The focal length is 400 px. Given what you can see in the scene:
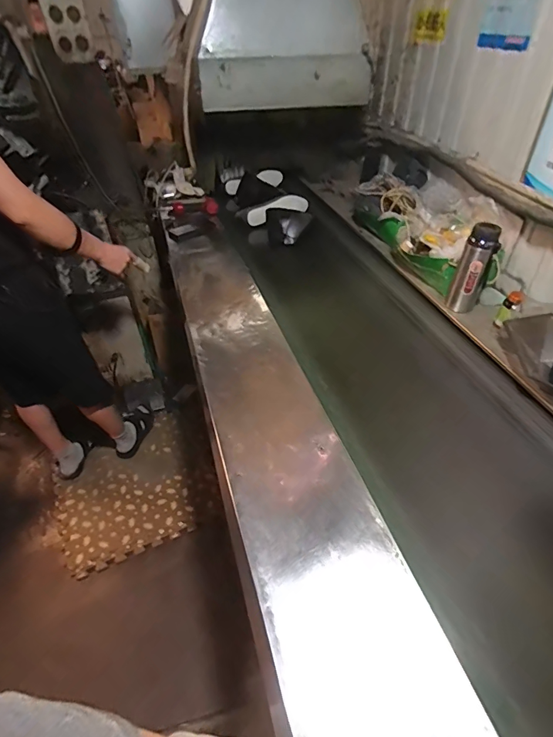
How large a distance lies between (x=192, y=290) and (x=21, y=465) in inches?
43.81

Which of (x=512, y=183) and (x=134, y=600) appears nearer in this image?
(x=512, y=183)

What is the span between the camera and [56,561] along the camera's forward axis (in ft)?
4.395

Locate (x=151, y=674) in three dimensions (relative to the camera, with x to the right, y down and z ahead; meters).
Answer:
(-0.362, 0.884, 1.092)

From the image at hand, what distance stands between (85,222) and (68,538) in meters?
1.276

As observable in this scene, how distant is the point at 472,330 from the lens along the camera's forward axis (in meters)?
1.085

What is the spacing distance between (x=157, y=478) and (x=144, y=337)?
68.8 centimetres

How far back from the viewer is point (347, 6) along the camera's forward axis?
1.631m

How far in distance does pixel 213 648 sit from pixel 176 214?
1.529 metres

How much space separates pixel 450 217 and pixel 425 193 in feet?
0.569

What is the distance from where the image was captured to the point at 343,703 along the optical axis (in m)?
0.457

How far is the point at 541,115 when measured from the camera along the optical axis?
1006mm

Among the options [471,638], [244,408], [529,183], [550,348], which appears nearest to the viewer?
[471,638]

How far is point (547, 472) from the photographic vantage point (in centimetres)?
71.8

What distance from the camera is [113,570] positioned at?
1.339 metres

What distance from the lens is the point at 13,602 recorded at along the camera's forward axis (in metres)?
1.249

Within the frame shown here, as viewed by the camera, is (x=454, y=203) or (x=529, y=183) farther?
(x=454, y=203)

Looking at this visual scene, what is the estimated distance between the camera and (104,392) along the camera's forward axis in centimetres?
184.5

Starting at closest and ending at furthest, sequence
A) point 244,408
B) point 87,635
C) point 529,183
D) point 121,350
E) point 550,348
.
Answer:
1. point 244,408
2. point 550,348
3. point 529,183
4. point 87,635
5. point 121,350

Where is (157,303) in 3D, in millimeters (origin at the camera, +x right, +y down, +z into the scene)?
(-588, -314, 1996)

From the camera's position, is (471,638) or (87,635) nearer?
(471,638)

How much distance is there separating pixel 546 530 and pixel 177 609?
42.62 inches

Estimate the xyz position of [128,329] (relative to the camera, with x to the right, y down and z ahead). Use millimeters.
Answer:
(-663, -169, 1816)
